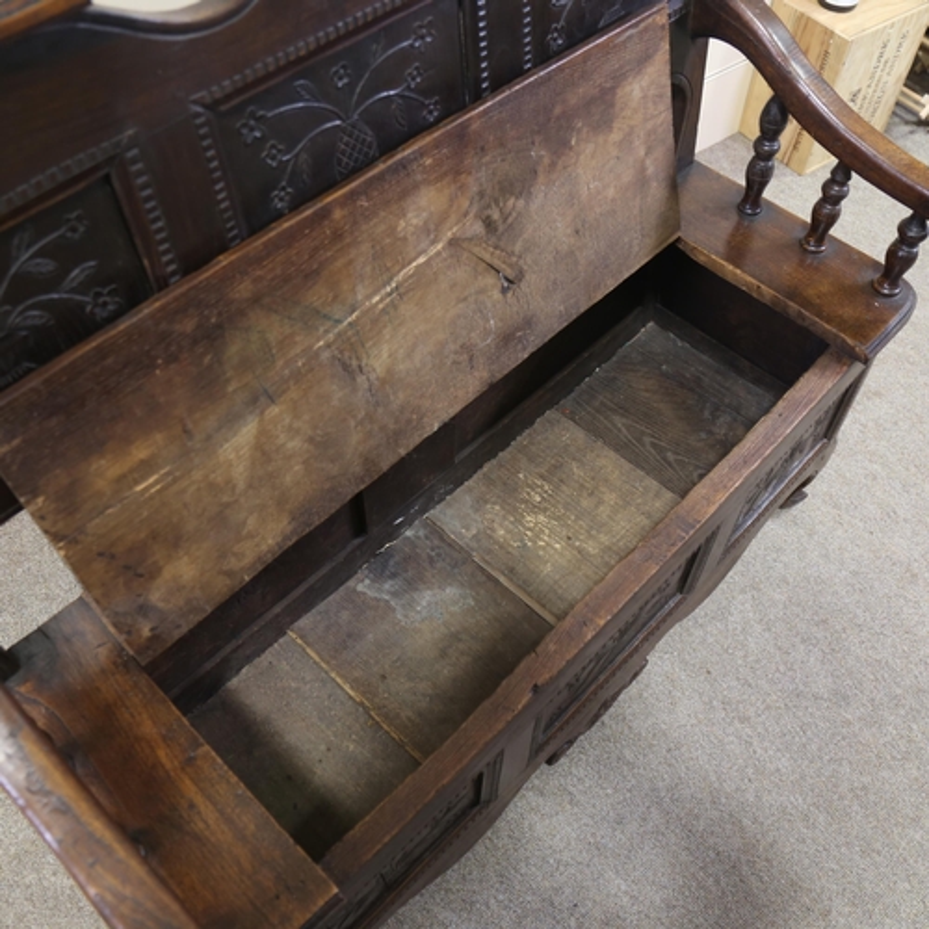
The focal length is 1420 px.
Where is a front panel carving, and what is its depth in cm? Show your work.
Position in the image: (612, 651)
Opposite edges: (532, 755), (714, 536)
Span in pixels = √((714 - 532)² + (755 - 536)²) = 285 px
Actual span ≈ 34.7 cm
Depth = focal length × actual span / span in pixels = 1420 × 34.7 / 285 = 172.9 cm
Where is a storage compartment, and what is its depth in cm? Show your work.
Position in the image: (510, 550)
Opposite edges: (259, 796), (760, 305)
Span in pixels = √((760 - 259)² + (796 - 305)²) = 701 px
Actual span ≈ 88.5 cm
Depth = focal length × actual span / span in pixels = 1420 × 88.5 / 701 = 179.3 cm
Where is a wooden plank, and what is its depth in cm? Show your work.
Position in the image: (593, 619)
Opposite edges: (337, 879), (850, 363)
Span in pixels = √((850 - 337)² + (879 - 363)²) = 728 px
Actual span ≈ 78.2 cm
Depth = focal length × actual span / span in pixels = 1420 × 78.2 / 728 = 152.5 cm
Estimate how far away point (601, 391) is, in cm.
195.7
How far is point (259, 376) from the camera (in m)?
1.417
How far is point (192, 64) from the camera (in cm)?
125.4
